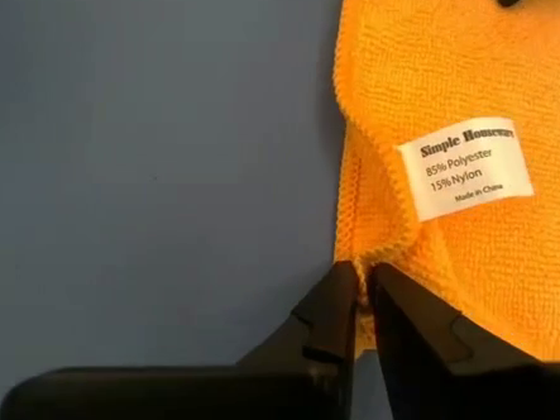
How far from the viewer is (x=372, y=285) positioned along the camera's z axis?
3.88 inches

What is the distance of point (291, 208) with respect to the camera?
0.113 meters

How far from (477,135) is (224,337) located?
86 mm

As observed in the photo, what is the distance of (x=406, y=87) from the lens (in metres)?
0.127

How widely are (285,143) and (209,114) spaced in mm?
23

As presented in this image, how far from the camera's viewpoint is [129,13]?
122 mm

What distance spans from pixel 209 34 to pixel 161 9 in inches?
0.62

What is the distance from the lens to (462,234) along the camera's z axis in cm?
11.9

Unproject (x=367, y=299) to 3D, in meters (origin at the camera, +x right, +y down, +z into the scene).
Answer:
(0.022, 0.023, 0.103)

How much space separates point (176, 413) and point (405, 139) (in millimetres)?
104

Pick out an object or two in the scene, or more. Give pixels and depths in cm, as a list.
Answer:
- small white tag (468, 168): 10.9 cm

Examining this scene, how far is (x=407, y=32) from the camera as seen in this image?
13.2cm

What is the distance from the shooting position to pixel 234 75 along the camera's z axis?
0.120 m

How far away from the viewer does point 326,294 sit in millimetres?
82

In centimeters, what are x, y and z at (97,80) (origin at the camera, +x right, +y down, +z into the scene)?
(-4.9, -3.6, 11.7)
